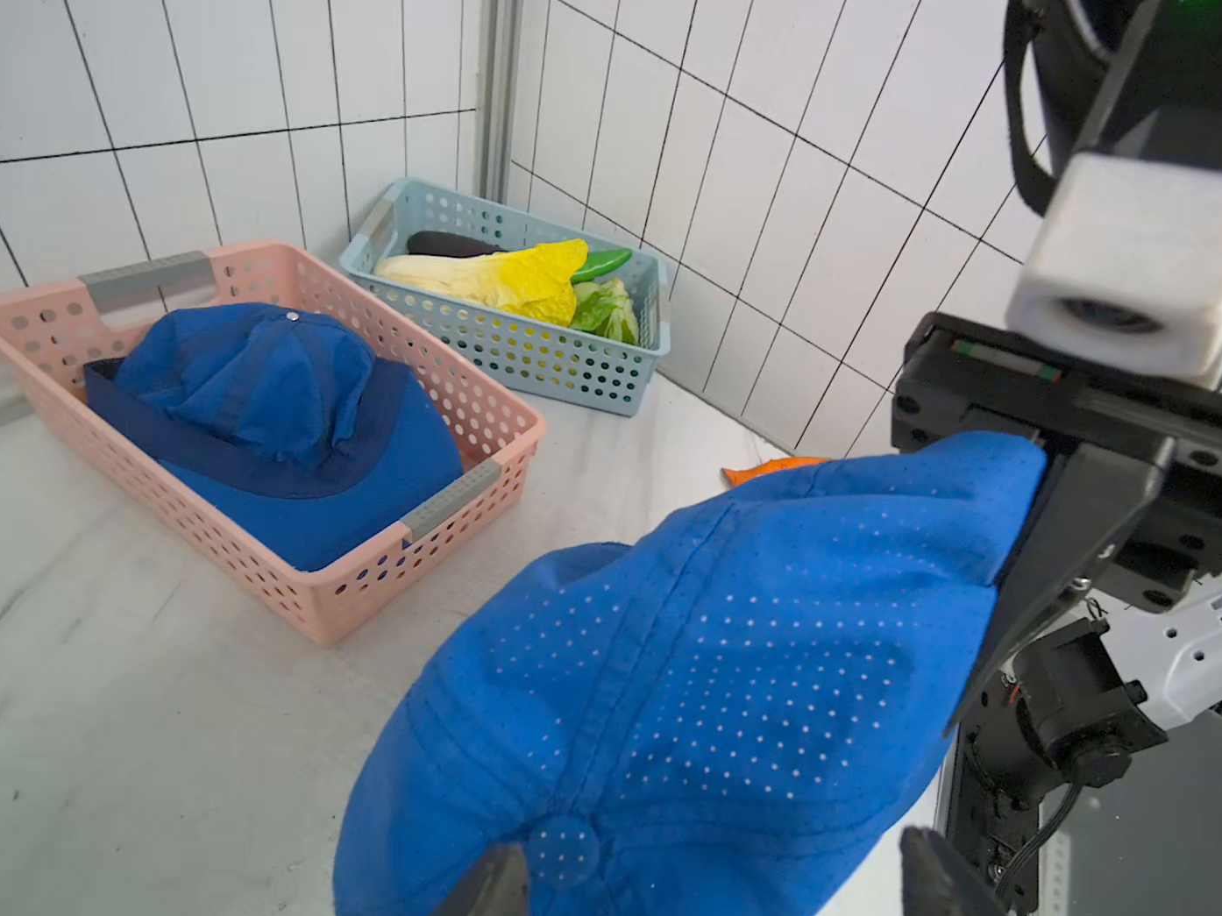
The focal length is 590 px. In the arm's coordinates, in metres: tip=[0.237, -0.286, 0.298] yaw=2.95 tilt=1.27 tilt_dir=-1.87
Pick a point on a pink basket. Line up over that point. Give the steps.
Pink basket: at (327, 582)
Spot straight below the gripper: below the picture
Error right in the picture ≈ -0.143 m
Error up in the picture ≈ 0.180 m
Picture right, in the arm's axes = (cos(yaw), sin(yaw)) = (cos(2.95), sin(2.95)) = (-0.982, 0.190)
Picture up, in the arm's axes = (-sin(yaw), cos(yaw)) = (-0.190, -0.982)
Move = error right * picture right + error up * picture up = -0.143 * (-0.982, 0.190) + 0.180 * (-0.190, -0.982) = (0.106, -0.204) m
New position = tip + move = (0.237, -0.286) + (0.106, -0.204) = (0.343, -0.490) m
Distance to move = sqrt(0.106^2 + (-0.204)^2) = 0.230 m
Lined up before the move (within 0.02 m)? 0.230 >= 0.02, so no
